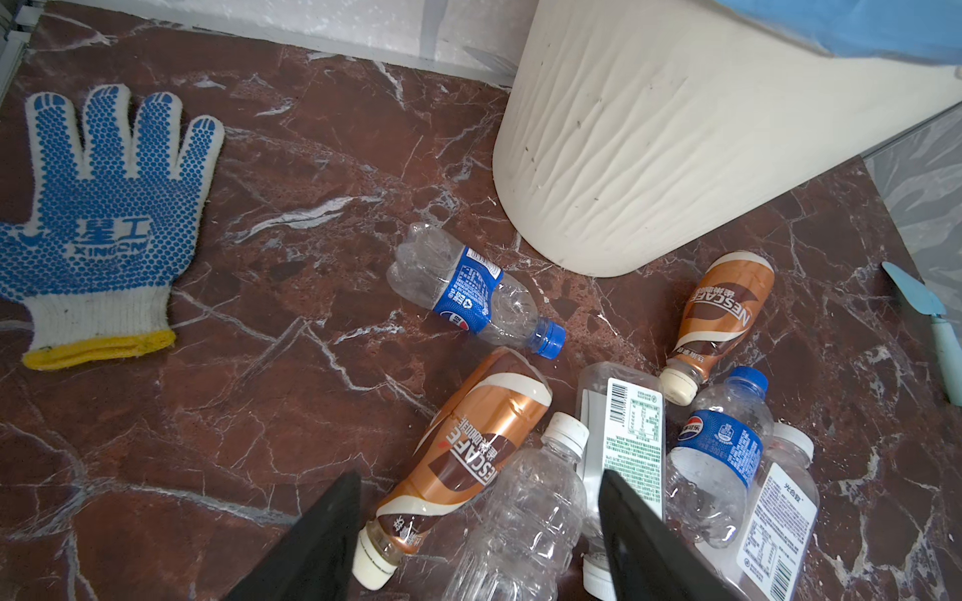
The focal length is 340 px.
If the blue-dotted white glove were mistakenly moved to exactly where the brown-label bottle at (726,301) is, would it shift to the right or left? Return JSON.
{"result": "right"}
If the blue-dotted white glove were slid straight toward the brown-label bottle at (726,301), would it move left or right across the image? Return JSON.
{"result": "right"}
